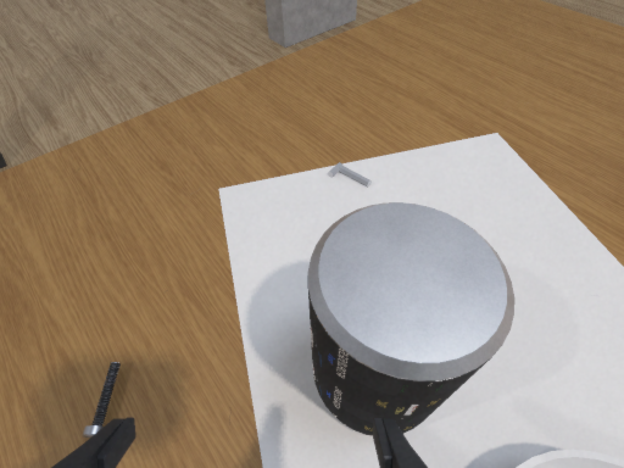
(1) Which is nearer the fingertip pads, the spot at (371, 422) or the hex key at (349, 174)?
Solution: The spot at (371, 422).
(2) Tell me the end-effector-frame translation to the can at (402, 312).
Solution: Right 46 millimetres, then up 25 millimetres, then forward 23 millimetres.
(3) How far is the bolt at (102, 401) beyond where the jaws currently end, along the gripper axis?
Solution: ~92 millimetres.
(4) How far forward along the gripper's axis does the spot at (605, 282) sit relative to the gripper's fingertips?
Solution: ~149 millimetres.
(5) Could you tell me how far to the left or right the bolt at (102, 401) is from the fingers?
Solution: Left 100 millimetres.
(6) In the gripper's frame of reference, is the spot at (606, 462) up or down from the jaws' axis, and how much?
Solution: Down 57 millimetres.
